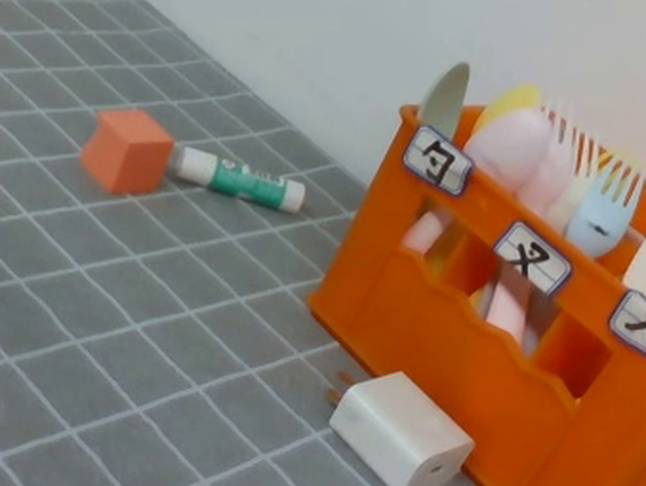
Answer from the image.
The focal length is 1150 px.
Question: Which is closer: the holder at pixel [523, 340], the point at [202, 475]?
Answer: the point at [202, 475]

Question: Which is closer: the point at [326, 237], the blue fork at pixel [599, 212]?
Answer: the blue fork at pixel [599, 212]

Question: Which is closer: the point at [69, 164], the point at [103, 315]?
Answer: the point at [103, 315]

Question: At what distance from the camera does the point at [403, 326] appear?
Answer: 24.2 inches

